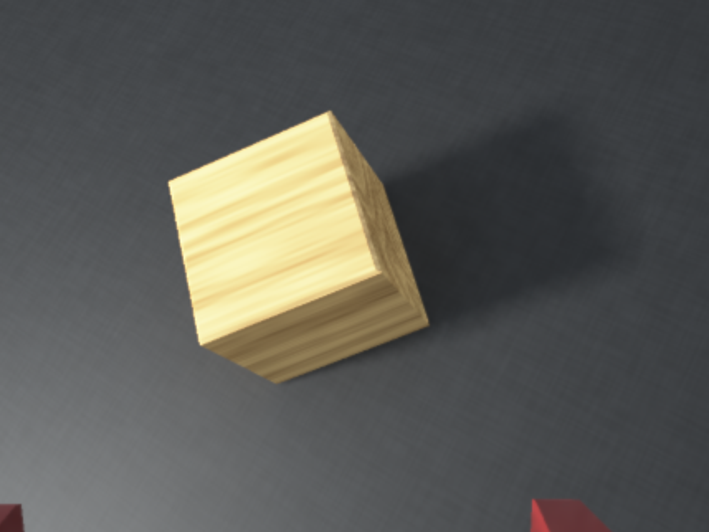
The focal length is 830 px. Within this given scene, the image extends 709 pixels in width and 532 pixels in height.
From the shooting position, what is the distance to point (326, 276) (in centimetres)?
21.1

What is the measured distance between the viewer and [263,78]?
305mm

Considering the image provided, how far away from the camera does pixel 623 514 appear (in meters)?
0.218

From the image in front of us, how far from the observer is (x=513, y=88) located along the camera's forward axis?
0.885 feet

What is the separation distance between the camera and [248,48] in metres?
0.312

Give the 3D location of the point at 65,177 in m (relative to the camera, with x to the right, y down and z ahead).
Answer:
(-0.111, -0.034, 0.320)

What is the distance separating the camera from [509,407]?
237 millimetres

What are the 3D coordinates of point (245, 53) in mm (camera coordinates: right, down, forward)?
(-41, -81, 312)

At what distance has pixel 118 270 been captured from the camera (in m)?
0.297

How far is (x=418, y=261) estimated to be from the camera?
0.854 feet

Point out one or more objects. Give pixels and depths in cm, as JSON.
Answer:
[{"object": "cube", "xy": [295, 253], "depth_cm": 21.6}]
